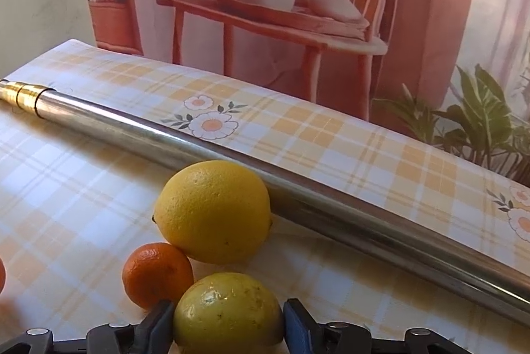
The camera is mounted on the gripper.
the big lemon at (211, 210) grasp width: 6.0 cm
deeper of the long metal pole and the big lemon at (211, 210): The long metal pole
